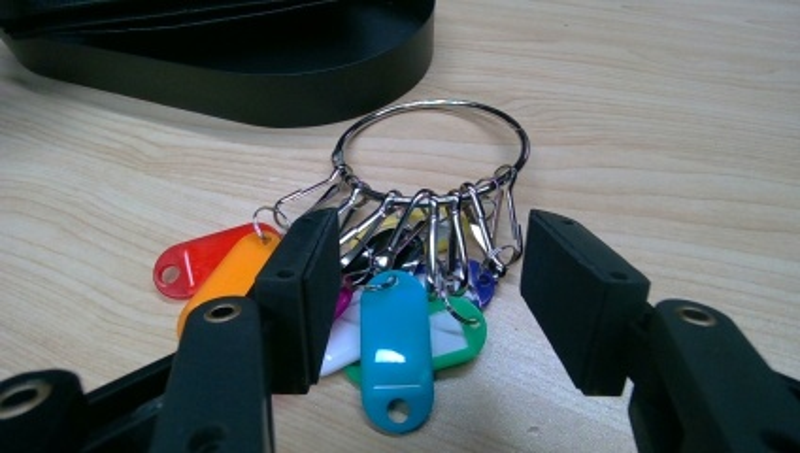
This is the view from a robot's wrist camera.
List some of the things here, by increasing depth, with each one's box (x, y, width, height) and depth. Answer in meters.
1. blue plastic key tag: [360, 270, 74, 164], 0.126 m
2. green plastic key tag: [345, 296, 142, 89], 0.129 m
3. white plastic key tag: [321, 289, 41, 89], 0.129 m
4. orange plastic key tag: [177, 230, 104, 106], 0.145 m
5. red plastic key tag: [153, 223, 126, 77], 0.151 m
6. black plastic tray: [0, 0, 436, 126], 0.245 m

